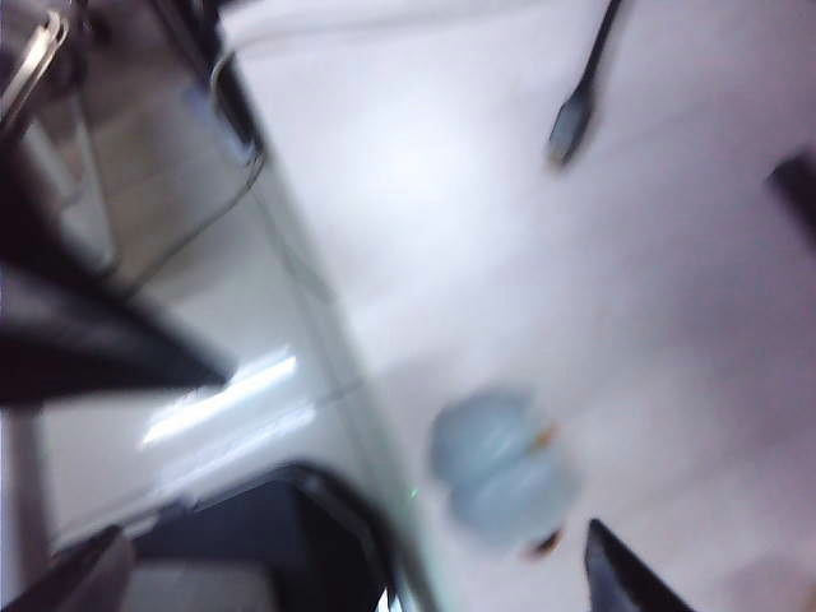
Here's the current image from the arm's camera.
The along-axis distance from the fingertips to the doll at (504,471) works out to 4.1 cm.
The arm's lateral step to align the jaws with the doll at (504,471) is 3.0 cm right.
